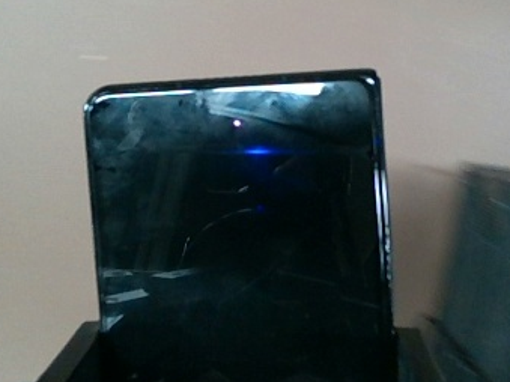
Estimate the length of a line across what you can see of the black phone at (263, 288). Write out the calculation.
Actual span ≈ 6.9 cm
Opposite edges: (100, 299), (390, 280)
Span in the image = √((390 − 100)² + (299 − 280)²) = 291 px
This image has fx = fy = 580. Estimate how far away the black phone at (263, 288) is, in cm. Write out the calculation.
Distance = focal length × actual span ÷ span in the image = 580 × 6.9 ÷ 291 = 13.8 cm
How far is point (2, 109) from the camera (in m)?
0.41
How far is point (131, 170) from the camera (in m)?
0.14
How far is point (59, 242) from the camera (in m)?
0.43
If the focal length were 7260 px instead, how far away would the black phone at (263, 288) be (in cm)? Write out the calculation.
Distance = focal length × actual span ÷ span in the image = 7260 × 6.9 ÷ 291 = 172.1 cm
